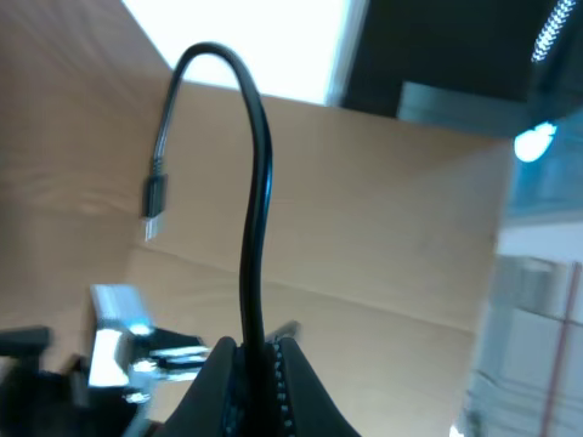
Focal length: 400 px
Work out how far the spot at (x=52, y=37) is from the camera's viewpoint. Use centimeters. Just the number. 48.4
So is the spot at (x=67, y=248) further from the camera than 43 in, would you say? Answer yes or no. no
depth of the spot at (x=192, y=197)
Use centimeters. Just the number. 90.6
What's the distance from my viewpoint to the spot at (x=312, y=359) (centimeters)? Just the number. 86.5
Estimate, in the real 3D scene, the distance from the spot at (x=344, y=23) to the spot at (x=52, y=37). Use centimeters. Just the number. 41.4
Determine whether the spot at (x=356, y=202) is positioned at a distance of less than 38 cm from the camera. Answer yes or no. no
